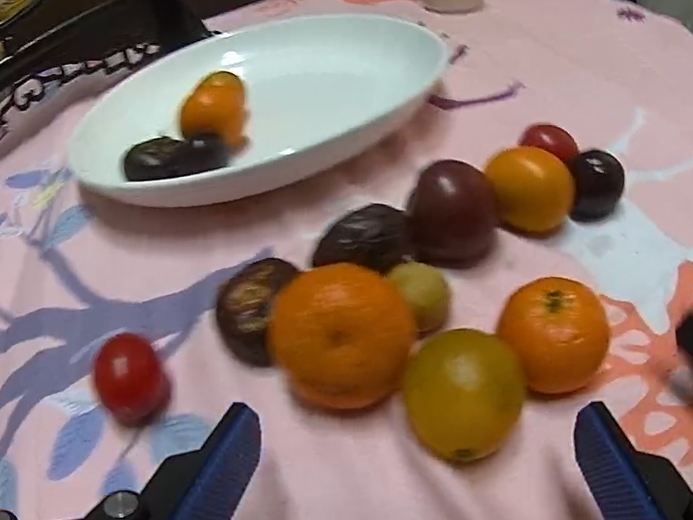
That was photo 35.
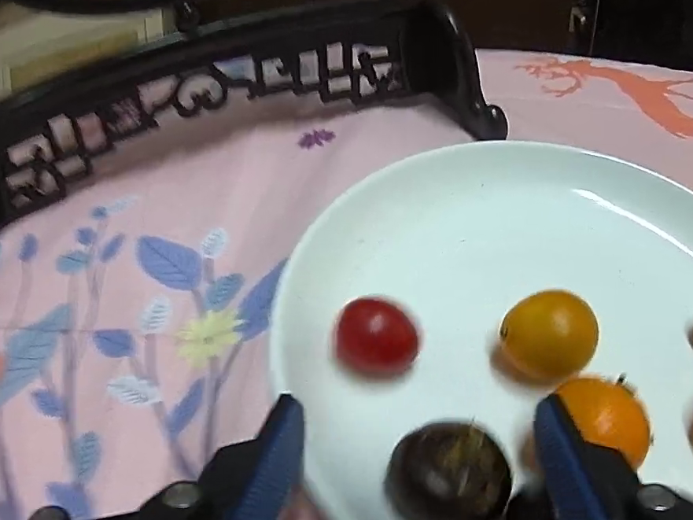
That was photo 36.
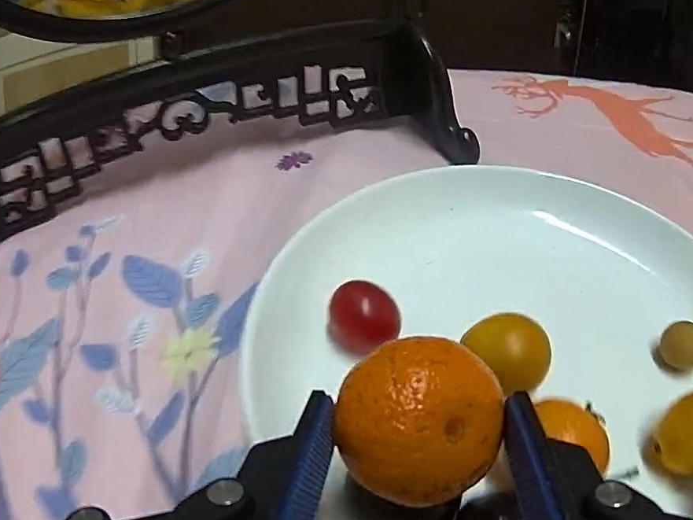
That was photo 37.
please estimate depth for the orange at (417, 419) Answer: The camera is 0.11 m from the orange at (417, 419).
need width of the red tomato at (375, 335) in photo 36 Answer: 0.03 m wide.
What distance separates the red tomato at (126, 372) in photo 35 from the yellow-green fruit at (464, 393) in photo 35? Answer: Looks like 0.11 m.
